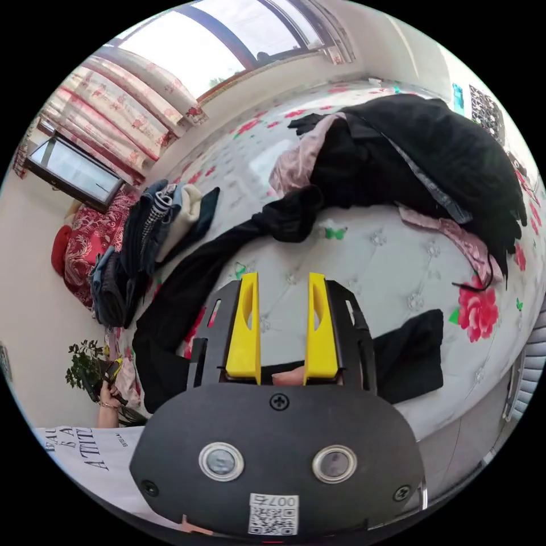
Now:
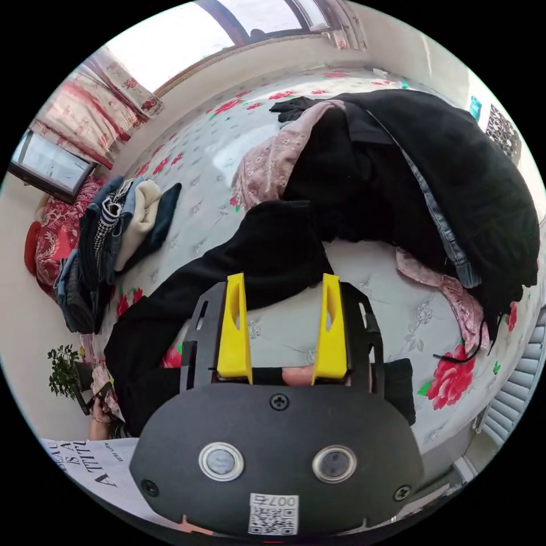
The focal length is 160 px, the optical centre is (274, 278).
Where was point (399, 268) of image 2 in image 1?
[403, 217]
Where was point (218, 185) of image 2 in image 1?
[254, 184]
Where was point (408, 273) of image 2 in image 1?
[410, 220]
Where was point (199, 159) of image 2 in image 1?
[233, 168]
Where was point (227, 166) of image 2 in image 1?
[260, 170]
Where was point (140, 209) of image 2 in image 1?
[186, 204]
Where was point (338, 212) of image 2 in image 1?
[351, 184]
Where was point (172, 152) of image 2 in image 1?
[203, 166]
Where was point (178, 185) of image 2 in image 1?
[217, 188]
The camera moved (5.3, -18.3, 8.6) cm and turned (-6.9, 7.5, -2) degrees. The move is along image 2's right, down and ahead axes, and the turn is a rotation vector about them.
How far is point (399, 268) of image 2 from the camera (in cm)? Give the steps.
Same point in image 1: (403, 217)
Lens distortion: too large to triangulate
Estimated depth ≈ 29.4 cm
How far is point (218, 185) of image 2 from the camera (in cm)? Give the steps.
Same point in image 1: (254, 184)
Lens distortion: too large to triangulate
Estimated depth ≈ 54.9 cm
